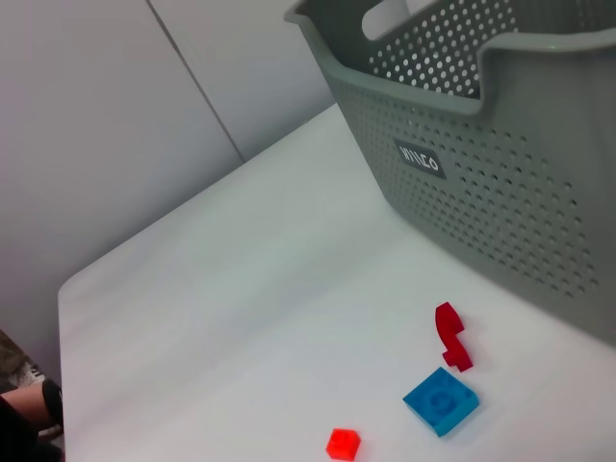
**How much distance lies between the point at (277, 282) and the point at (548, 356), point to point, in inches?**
10.3

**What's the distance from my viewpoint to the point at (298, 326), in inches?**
18.7

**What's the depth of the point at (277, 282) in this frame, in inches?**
21.3

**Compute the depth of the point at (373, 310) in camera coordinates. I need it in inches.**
17.6

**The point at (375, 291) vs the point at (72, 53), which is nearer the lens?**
point at (375, 291)

